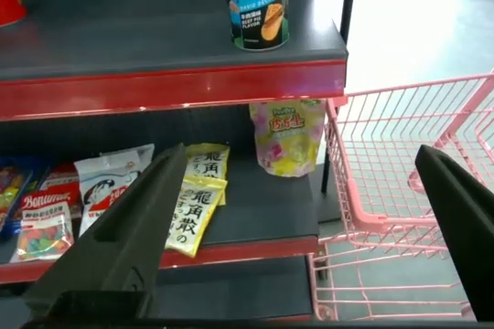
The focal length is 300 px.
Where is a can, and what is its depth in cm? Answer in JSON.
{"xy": [258, 16], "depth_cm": 30.0}
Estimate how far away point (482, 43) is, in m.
2.273
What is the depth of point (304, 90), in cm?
33.1
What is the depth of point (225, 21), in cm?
38.2
